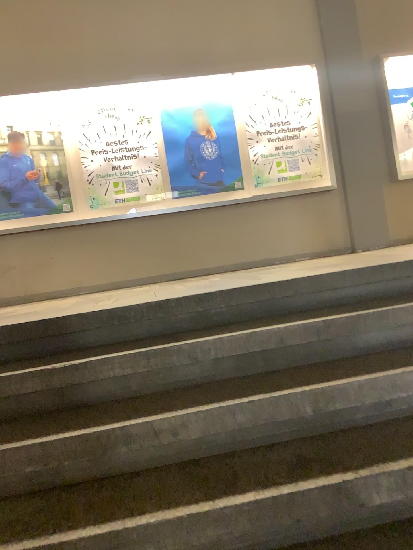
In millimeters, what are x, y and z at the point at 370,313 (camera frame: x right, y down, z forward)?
(671, 182, 1863)

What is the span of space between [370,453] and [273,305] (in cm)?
87

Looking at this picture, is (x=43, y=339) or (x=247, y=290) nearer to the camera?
(x=43, y=339)

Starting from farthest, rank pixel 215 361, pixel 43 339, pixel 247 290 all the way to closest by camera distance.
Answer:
pixel 247 290 → pixel 43 339 → pixel 215 361

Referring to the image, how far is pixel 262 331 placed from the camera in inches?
70.0

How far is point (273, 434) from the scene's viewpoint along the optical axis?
1497 mm

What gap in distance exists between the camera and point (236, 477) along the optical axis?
50.3 inches

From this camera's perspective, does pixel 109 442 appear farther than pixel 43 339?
No

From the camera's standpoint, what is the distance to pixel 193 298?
80.5 inches

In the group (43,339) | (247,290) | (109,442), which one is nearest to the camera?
(109,442)

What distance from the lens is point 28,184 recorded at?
491cm

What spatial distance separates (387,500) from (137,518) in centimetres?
67

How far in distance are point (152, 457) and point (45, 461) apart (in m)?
0.33

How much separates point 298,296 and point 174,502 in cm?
115

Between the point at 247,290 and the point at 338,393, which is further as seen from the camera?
the point at 247,290

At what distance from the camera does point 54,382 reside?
66.1 inches

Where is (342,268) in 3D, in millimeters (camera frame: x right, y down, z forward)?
(650, -2, 2176)

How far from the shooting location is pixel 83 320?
6.52ft

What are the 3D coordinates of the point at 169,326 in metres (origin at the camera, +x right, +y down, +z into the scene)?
(-0.16, 0.26, 2.03)

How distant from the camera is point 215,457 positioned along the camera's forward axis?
1.44 m

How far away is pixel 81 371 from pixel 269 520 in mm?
842

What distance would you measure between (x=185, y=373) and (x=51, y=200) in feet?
12.4

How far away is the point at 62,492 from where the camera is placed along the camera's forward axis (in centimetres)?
135
